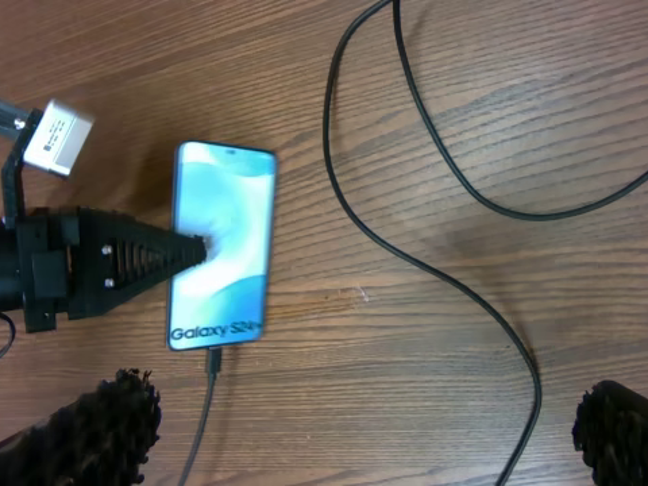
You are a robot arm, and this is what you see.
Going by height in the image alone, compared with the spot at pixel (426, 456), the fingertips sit higher.
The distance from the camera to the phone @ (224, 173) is 13 inches.
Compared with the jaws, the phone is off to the left.
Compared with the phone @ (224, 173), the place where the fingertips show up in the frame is lower.
